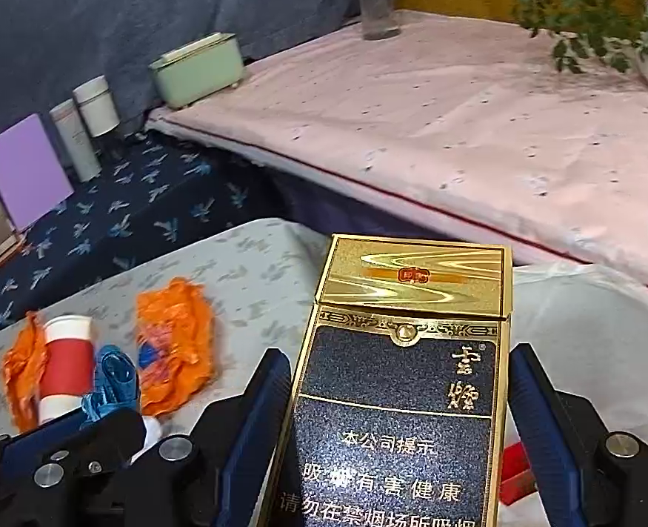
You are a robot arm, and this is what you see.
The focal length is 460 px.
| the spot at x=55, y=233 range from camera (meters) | 0.79 |
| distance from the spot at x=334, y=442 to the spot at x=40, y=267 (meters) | 0.78 |
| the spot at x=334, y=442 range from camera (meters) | 0.11 |
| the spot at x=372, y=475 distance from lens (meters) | 0.10 |
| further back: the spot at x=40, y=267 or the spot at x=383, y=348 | spot at x=40, y=267 |
